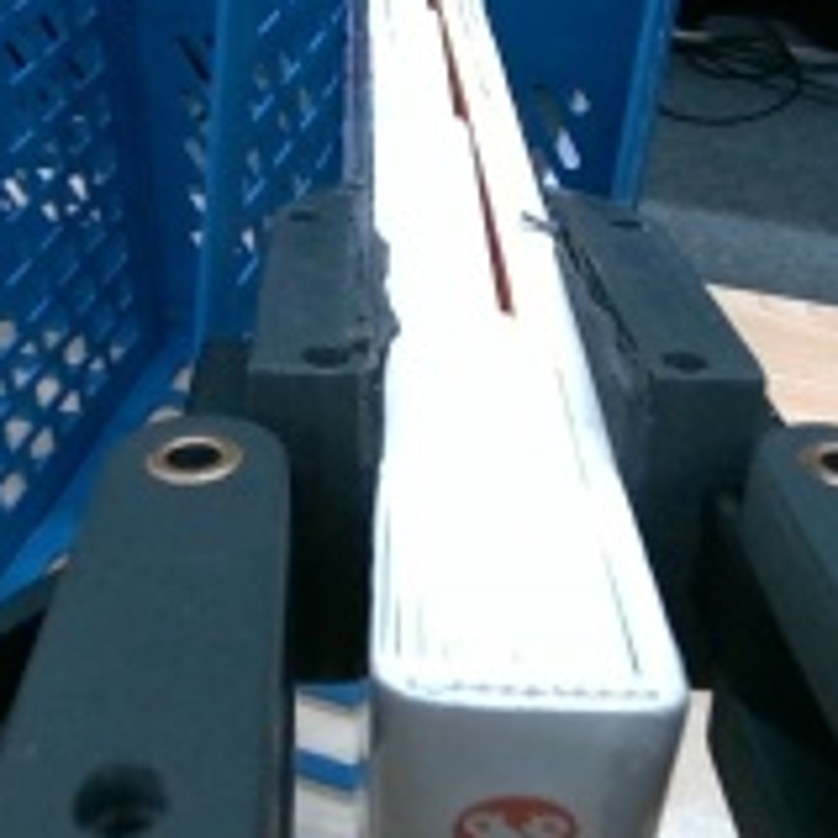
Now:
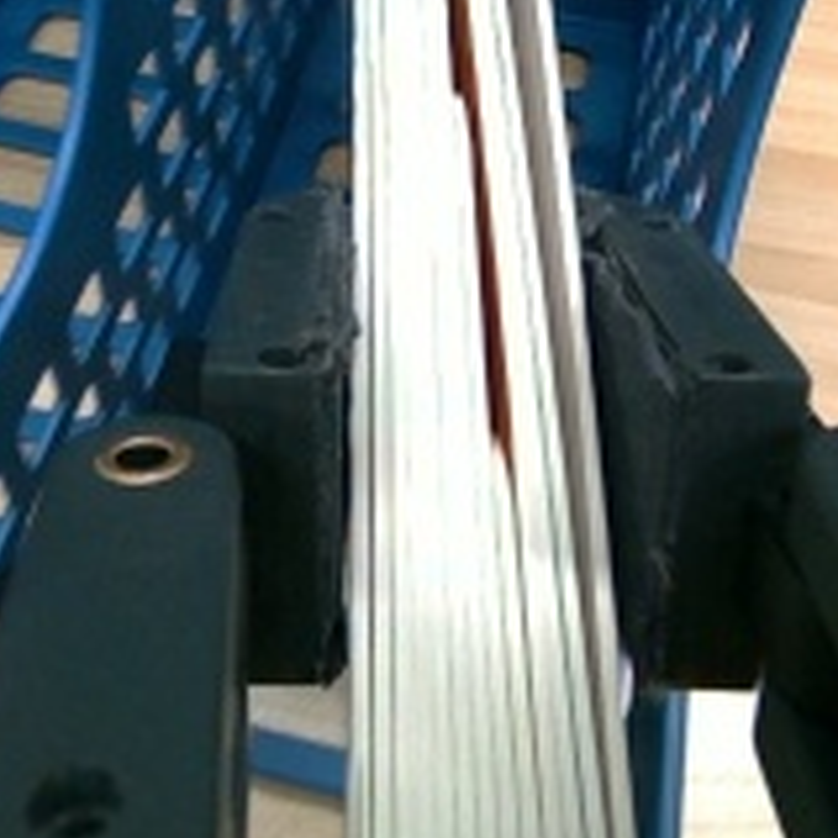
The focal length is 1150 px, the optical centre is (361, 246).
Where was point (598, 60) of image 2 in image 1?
hidden
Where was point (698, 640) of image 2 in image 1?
on the gripper
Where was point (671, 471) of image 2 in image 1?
on the gripper
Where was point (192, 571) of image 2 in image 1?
on the gripper
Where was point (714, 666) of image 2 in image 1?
on the gripper
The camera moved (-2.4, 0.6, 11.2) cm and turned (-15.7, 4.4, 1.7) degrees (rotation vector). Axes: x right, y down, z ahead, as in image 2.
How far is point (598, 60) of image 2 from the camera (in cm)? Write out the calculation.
Match in image 1: hidden, so can't triangulate
Estimated depth ≈ 28.9 cm
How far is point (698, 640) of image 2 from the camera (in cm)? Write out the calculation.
Match in image 1: it moves with the camera, so can't triangulate
Estimated depth ≈ 8.2 cm
